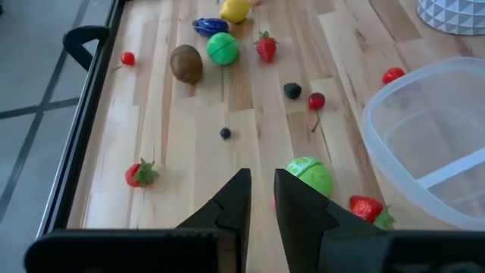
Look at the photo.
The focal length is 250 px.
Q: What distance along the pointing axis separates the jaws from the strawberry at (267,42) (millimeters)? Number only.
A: 312
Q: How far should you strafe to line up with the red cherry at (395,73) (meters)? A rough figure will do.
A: right by 0.19
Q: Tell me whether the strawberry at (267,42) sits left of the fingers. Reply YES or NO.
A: NO.
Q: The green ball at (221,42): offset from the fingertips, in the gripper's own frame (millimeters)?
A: left by 47 / up by 66 / forward by 313
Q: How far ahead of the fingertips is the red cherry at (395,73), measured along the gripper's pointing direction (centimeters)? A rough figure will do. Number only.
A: 24
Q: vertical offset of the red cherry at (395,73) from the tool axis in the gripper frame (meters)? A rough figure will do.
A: up by 0.03
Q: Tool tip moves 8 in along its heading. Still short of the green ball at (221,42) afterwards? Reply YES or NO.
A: YES.
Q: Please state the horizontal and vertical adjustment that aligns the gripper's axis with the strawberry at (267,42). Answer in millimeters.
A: right by 24 / up by 66
